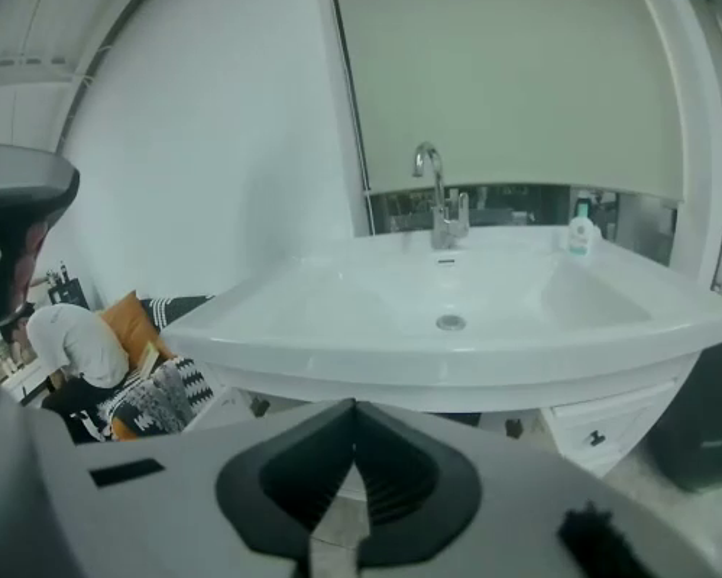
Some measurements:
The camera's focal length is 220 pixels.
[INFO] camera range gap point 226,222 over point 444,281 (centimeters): 25
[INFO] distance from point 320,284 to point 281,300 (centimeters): 11
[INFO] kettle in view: no
